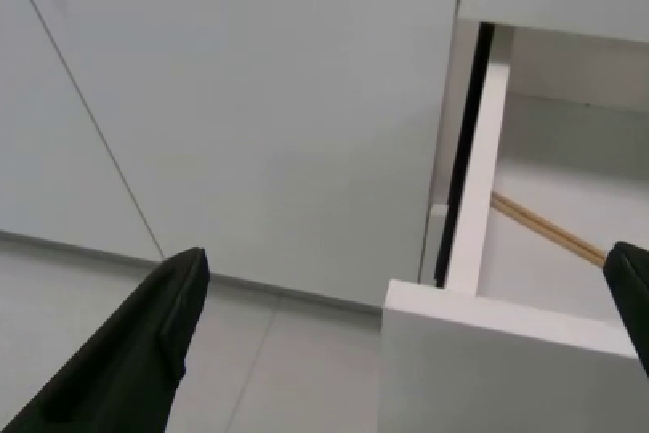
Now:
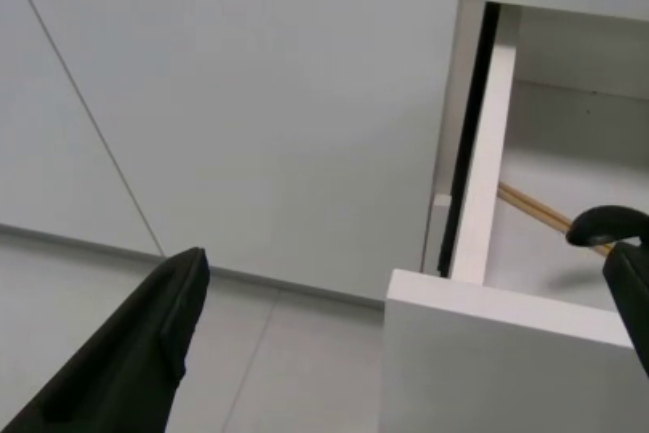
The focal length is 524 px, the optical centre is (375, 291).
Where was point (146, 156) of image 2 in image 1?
[150, 165]
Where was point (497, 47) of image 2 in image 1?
[491, 65]
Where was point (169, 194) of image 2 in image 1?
[171, 202]
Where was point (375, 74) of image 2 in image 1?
[374, 88]
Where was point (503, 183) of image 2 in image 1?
[498, 194]
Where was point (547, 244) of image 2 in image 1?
[540, 254]
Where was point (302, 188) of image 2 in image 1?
[302, 197]
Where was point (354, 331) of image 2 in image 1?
[353, 336]
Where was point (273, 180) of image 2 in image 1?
[274, 189]
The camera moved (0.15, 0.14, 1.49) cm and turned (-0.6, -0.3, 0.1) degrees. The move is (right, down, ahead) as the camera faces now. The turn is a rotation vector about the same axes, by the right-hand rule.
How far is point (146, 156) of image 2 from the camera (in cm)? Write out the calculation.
In image 1: (150, 165)
Lens distortion: small
Without the rotation = (150, 165) rotated by (0.6, 0.3, -0.1) degrees = (152, 160)
Disparity in x = 152 − 146 = 6 px, too small to triangulate
Depth by eye ≈ 62.5 cm
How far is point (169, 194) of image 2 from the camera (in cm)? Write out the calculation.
In image 1: (171, 202)
Lens distortion: small
Without the rotation = (171, 202) rotated by (0.6, 0.3, -0.1) degrees = (174, 197)
Disparity in x = 174 − 169 = 5 px, too small to triangulate
Depth by eye ≈ 66.9 cm
